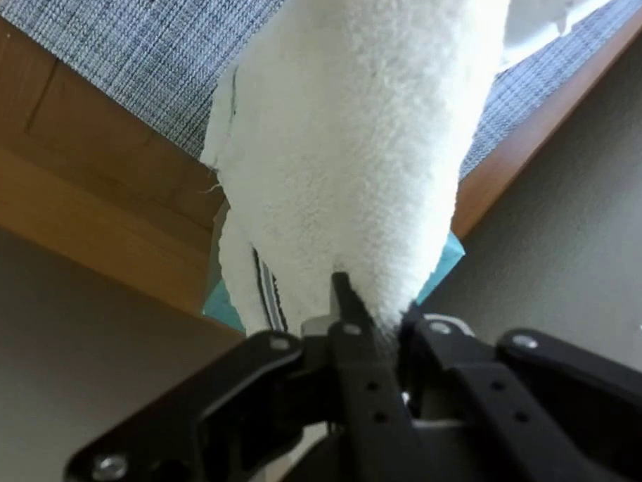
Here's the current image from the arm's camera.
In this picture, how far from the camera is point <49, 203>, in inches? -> 15.1 inches
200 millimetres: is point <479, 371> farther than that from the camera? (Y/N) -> N
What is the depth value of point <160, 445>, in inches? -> 3.4 inches
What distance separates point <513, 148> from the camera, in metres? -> 0.425 metres
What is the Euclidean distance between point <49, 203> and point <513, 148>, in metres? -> 0.366 metres
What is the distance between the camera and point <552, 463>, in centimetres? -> 7.9 centimetres
